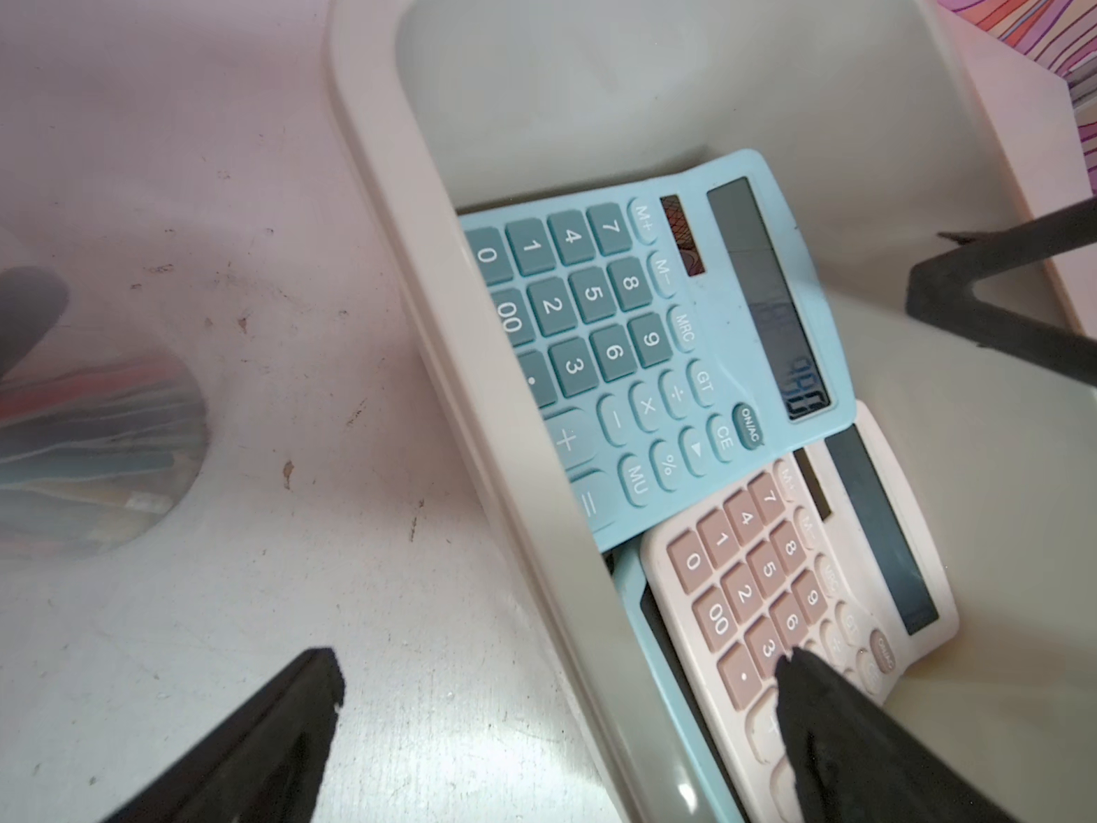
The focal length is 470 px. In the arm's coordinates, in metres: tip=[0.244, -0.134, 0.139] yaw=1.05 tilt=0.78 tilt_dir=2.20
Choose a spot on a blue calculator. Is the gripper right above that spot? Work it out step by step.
Blue calculator: at (660, 301)
Going straight down, the gripper lands at: (552, 677)
Error right in the picture ≈ 0.063 m
Error up in the picture ≈ 0.108 m
Picture right, in the arm's axes = (cos(yaw), sin(yaw)) = (cos(1.05), sin(1.05)) = (0.498, 0.867)
Picture up, in the arm's axes = (-sin(yaw), cos(yaw)) = (-0.867, 0.498)
Move = error right × picture right + error up × picture up = 0.063 × (0.498, 0.867) + 0.108 × (-0.867, 0.498) = (-0.062, 0.108) m
Goal = tip + move = (0.244, -0.134) + (-0.062, 0.108) = (0.182, -0.026) m
Distance to move = √((-0.062)² + 0.108²) = 0.125 m
Lined up (within 0.02 m)? 0.125 ≥ 0.02, so no
